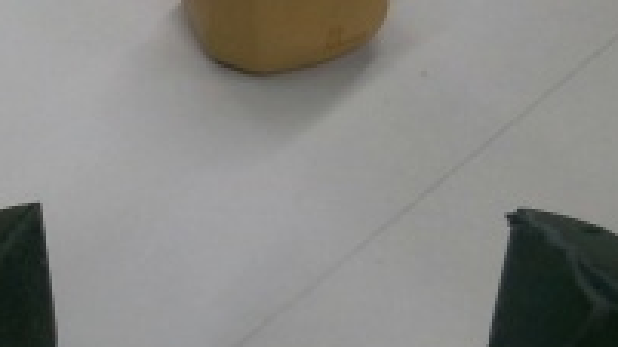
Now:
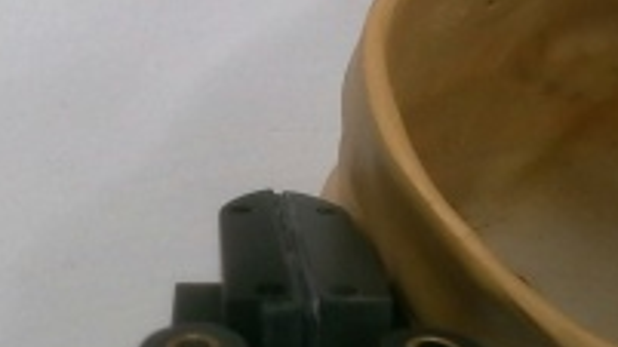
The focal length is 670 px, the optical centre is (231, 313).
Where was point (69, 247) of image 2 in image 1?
out of view
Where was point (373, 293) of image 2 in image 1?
on the gripper
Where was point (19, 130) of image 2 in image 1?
out of view
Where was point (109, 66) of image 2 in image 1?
out of view
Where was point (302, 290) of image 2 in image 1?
on the gripper
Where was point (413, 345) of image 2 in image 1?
on the gripper
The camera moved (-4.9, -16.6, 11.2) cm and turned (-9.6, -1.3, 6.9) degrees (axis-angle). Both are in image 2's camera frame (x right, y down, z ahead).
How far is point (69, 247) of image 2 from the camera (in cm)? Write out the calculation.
In image 1: out of view, so can't triangulate
Estimated depth ≈ 15.2 cm
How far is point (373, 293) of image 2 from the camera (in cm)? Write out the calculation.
In image 1: it moves with the camera, so can't triangulate
Estimated depth ≈ 8.8 cm
